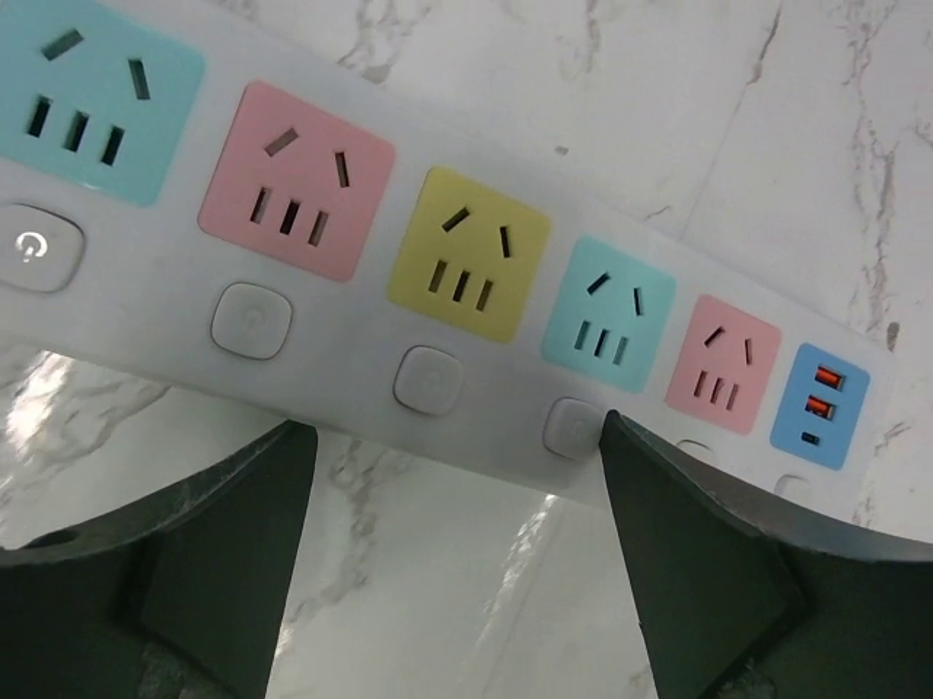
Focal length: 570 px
Input: To be horizontally centred in the wrist-camera photo, does the pink outlet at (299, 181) need to move right or left?
Output: right
Input: The location of the pink outlet at (299, 181): how do I move the power strip at (400, 284) there, using the camera's left/right, up/down and forward/back? Answer in metres.
Output: 0.020 left, 0.021 up and 0.010 back
